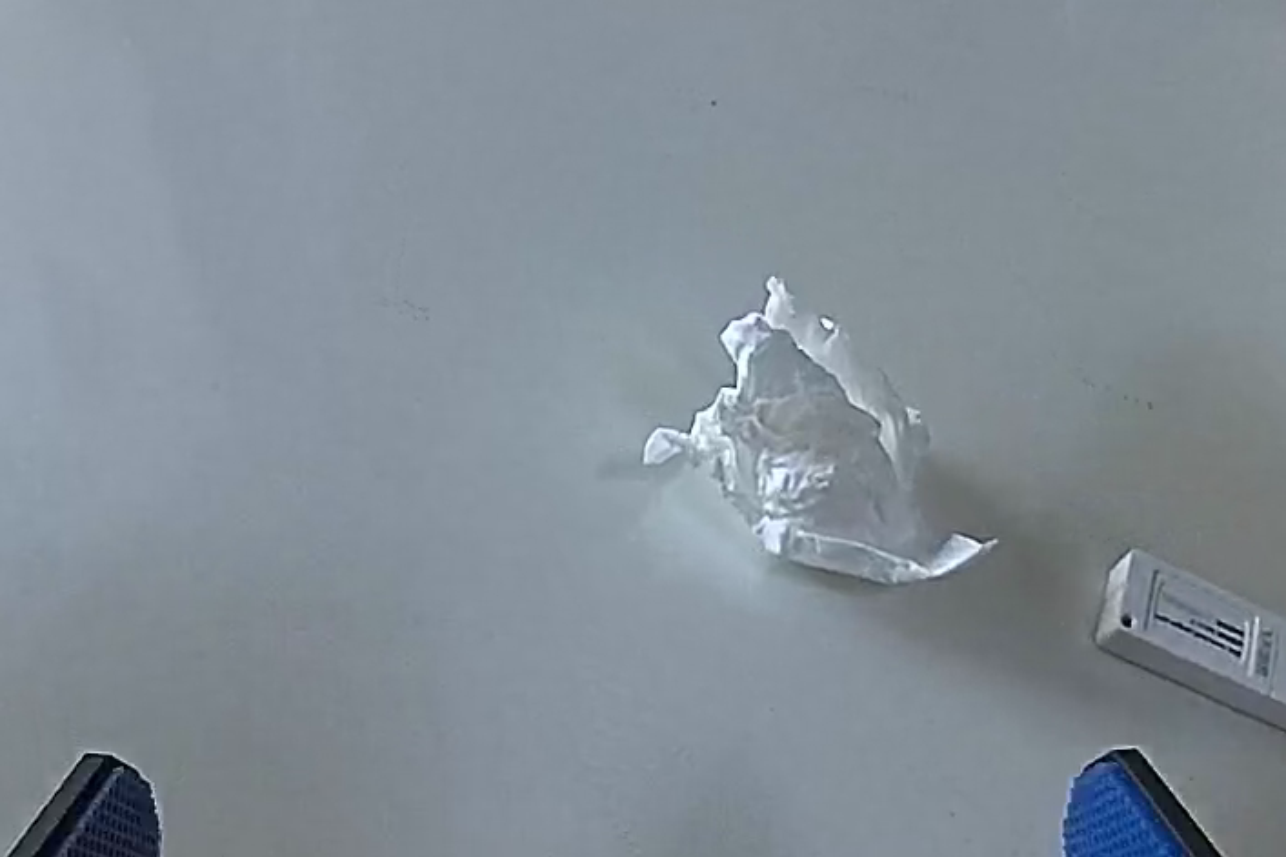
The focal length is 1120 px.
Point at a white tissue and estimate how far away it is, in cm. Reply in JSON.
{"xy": [806, 441], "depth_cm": 19.0}
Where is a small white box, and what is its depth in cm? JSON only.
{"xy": [1161, 614], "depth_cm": 19.9}
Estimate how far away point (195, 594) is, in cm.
19.1
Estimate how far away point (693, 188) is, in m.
0.26
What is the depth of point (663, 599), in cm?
20.1
